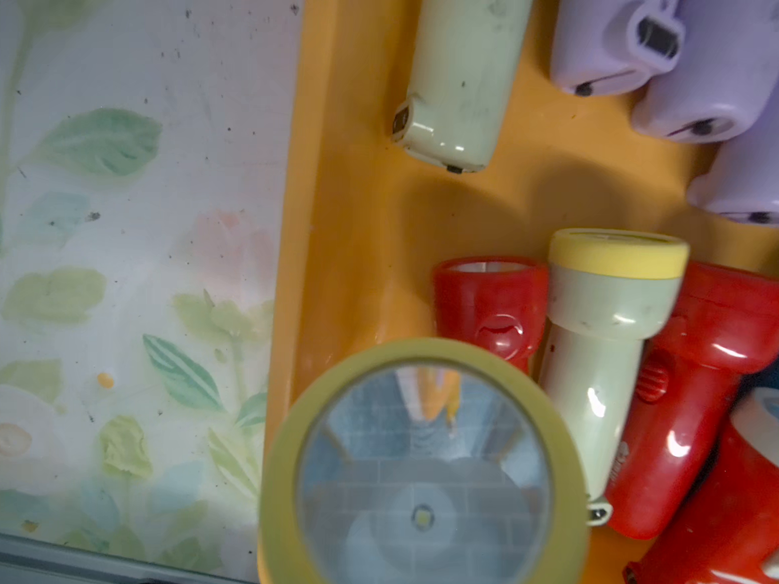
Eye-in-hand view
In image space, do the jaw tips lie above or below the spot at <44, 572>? above
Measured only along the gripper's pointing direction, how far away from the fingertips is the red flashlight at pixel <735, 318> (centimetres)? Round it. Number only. 5
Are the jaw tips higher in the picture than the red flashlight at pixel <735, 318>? no
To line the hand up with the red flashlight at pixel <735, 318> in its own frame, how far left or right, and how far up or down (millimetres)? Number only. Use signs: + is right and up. [+112, +35]
